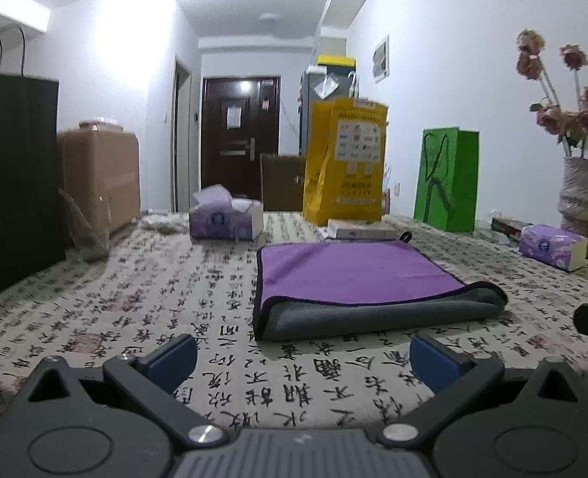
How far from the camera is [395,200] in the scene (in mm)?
2272

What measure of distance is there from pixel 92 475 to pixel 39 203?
21.55 inches

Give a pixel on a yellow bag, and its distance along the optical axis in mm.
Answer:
[347, 162], 736 mm

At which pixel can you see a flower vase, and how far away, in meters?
(583, 194), 0.552 meters

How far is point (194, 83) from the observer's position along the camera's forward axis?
4259 mm

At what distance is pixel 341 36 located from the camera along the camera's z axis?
349.9 centimetres

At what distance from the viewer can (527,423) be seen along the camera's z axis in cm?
4.9

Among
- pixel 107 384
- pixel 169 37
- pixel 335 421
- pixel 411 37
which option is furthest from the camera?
pixel 169 37

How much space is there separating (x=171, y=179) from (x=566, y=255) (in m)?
3.714

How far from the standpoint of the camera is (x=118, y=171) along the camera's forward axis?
2.152 ft

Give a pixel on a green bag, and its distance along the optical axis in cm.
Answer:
[446, 179], 78.2 cm

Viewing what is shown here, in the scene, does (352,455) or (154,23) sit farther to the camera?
(154,23)

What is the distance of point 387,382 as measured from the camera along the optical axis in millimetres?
237

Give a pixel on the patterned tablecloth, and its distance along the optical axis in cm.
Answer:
(127, 296), 37.2 cm

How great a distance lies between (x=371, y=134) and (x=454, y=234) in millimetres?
314

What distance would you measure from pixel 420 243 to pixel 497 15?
1075 mm

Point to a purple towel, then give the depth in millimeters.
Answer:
(350,267), 488 millimeters

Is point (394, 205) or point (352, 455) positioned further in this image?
point (394, 205)

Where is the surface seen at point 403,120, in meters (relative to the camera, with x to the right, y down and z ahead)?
(0.718, -0.798, 2.042)

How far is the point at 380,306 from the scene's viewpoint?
0.323 metres

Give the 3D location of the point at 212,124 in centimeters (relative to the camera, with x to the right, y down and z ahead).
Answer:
(-120.9, -169.9, 467.4)

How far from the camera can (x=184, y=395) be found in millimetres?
214
